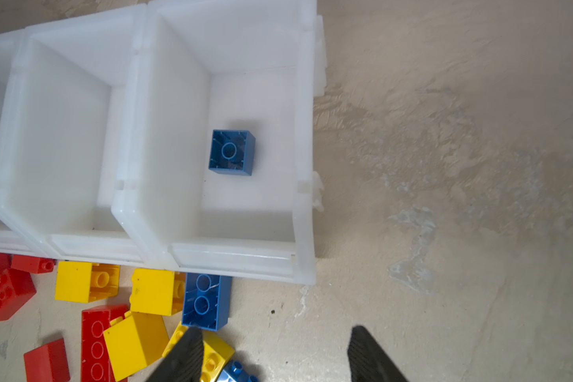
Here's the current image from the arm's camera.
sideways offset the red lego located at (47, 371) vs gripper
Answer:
0.220 m to the left, approximately.
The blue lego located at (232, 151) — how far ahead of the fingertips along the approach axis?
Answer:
Around 0.157 m to go.
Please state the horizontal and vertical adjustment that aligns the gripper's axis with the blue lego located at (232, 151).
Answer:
0.040 m to the left and 0.017 m up, roughly.
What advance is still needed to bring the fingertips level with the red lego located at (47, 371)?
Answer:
0.092 m in the pointing direction.
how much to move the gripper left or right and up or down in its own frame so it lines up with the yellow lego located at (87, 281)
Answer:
The in-plane displacement from the gripper axis to the yellow lego located at (87, 281) amounts to 0.168 m to the left and 0.080 m down.
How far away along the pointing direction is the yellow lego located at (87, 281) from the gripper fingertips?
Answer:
The yellow lego located at (87, 281) is 0.114 m ahead.
